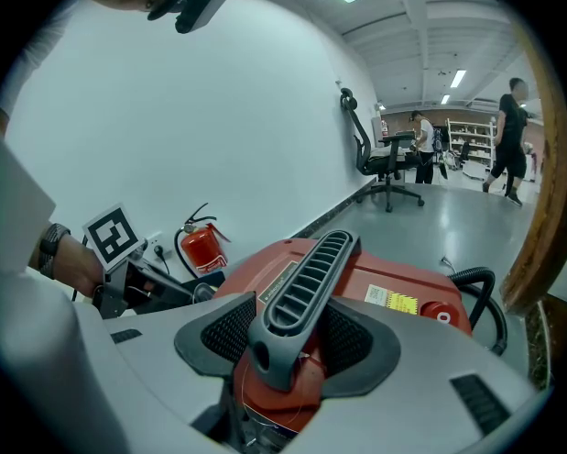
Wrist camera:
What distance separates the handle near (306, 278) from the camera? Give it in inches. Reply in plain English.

The distance between the lens and the handle near (306, 278) is 4.0 inches.

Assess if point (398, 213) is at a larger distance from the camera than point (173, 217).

Yes

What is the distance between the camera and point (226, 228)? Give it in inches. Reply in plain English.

Seen from the camera, point (226, 228) lies at a depth of 24.7 inches.

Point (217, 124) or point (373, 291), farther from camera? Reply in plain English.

Between point (217, 124) and point (373, 291), the object deeper in the scene is point (217, 124).

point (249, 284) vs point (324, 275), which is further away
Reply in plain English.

When point (249, 284) and point (324, 275) are compared by camera distance, the farther is point (249, 284).

